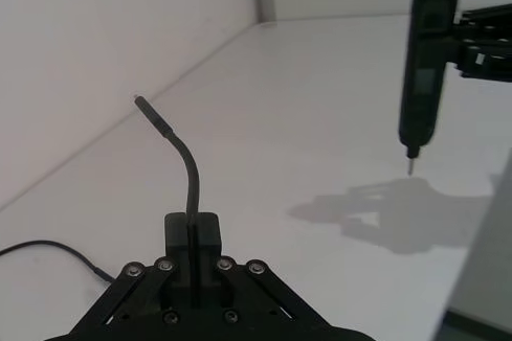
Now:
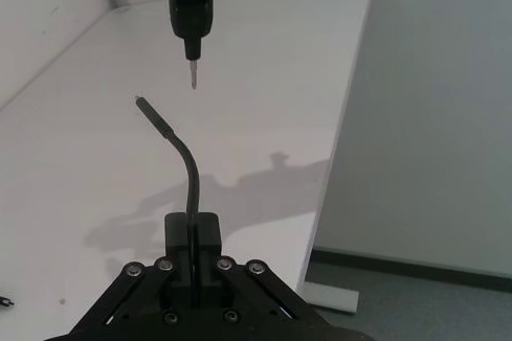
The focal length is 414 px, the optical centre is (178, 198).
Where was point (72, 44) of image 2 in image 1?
[214, 52]
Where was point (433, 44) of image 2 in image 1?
out of view
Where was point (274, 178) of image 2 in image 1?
[411, 222]
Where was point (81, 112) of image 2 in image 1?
[216, 120]
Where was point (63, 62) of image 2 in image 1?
[204, 69]
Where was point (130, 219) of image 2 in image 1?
[253, 232]
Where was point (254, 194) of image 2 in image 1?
[387, 234]
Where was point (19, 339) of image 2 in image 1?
hidden
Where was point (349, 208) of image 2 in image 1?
[475, 265]
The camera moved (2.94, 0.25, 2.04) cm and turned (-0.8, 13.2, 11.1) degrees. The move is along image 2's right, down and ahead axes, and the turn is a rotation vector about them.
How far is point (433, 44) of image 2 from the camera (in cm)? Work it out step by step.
In image 1: out of view, so can't triangulate
Depth ≈ 70.3 cm
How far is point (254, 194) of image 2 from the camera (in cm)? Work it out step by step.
In image 1: (387, 234)
Lens distortion: small
Without the rotation = (387, 234) rotated by (0.8, -13.2, -11.1) degrees = (281, 197)
Disparity in x = 281 - 254 = 27 px
Pixels from centre = 281 - 178 = 103 px
Depth = (focal length · move right - pixels from centre · move ahead) / disparity = (414 · 2.94 - 103 · 2.04) / 27 = (1217.16 - 210.12) / 27 = 1007.04 / 27 = 37.3 cm
